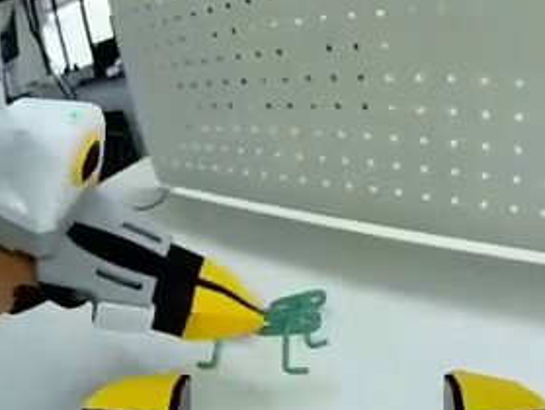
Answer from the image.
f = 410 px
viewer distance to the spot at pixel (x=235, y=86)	0.41 m
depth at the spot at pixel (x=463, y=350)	0.24 m
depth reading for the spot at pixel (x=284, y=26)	0.34 m
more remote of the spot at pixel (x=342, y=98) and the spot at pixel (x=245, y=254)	The spot at pixel (x=245, y=254)
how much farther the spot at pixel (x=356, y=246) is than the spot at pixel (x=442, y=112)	0.09 m
